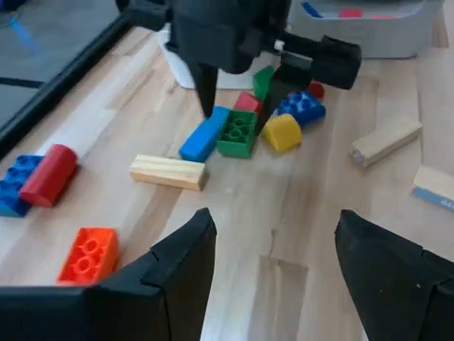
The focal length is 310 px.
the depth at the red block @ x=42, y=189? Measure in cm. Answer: 29.0 cm.
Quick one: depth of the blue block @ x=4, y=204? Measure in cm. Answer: 28.8 cm.
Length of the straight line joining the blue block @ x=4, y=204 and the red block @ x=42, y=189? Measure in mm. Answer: 38 mm.
